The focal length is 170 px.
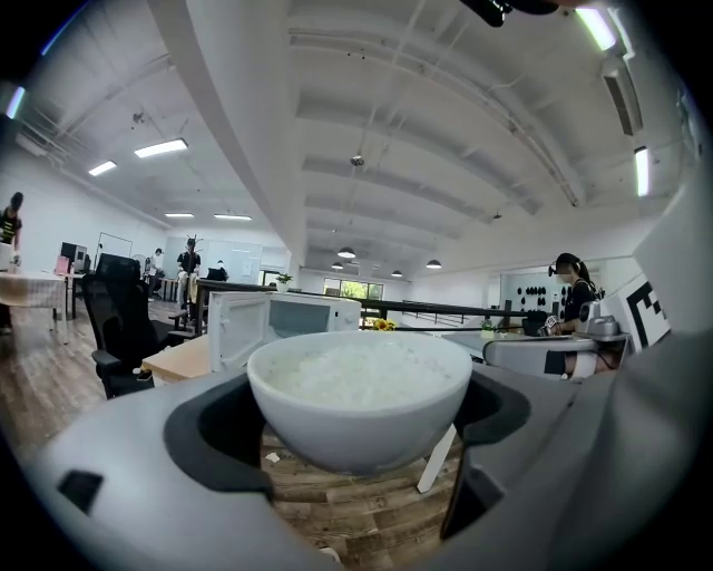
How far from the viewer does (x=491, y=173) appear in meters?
2.53

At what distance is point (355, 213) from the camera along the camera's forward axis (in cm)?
482.3

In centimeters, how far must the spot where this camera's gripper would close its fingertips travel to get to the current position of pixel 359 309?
67.1

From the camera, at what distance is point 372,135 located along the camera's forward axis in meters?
2.29

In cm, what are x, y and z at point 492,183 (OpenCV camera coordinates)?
(284.5, -215.8, 262.5)

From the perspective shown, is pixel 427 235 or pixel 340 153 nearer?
pixel 340 153

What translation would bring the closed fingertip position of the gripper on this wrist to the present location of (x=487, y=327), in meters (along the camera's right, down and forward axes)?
(1.215, 0.332, 1.216)

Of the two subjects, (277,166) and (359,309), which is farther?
(277,166)

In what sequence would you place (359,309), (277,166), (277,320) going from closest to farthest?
(359,309) < (277,320) < (277,166)

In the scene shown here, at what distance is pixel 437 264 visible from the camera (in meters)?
5.35

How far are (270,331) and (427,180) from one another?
4.17 meters

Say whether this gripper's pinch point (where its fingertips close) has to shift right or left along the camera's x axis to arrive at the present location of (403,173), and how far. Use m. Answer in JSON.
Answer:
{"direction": "right", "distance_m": 1.011}

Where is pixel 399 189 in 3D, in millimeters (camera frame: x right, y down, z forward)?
(998, -2299, 3584)

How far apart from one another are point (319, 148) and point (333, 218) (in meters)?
2.55

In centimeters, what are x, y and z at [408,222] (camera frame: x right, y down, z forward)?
(166.1, -207.3, 513.3)

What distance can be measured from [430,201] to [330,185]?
257.2 cm

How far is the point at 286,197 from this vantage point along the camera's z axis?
9.722ft

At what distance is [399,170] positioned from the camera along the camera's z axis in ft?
10.21

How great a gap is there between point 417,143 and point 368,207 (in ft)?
8.99

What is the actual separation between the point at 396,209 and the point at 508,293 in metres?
5.25

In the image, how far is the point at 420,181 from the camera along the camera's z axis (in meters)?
3.37

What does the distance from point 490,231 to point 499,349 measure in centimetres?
687.4

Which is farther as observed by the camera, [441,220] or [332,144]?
[441,220]

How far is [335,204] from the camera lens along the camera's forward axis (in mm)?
4665

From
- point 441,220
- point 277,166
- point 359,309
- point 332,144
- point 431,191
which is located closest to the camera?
point 359,309

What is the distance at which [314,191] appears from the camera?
4.14 metres

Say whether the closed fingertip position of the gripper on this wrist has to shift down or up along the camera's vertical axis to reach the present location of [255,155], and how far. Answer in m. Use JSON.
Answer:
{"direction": "up", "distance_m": 1.407}
